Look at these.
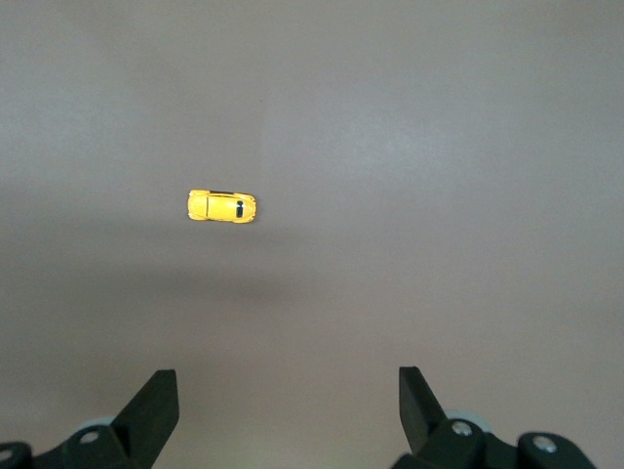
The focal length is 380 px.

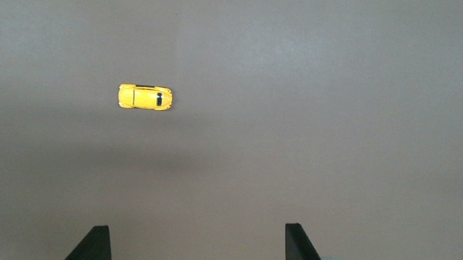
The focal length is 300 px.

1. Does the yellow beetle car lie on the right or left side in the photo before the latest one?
Left
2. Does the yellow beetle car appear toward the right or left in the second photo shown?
Left
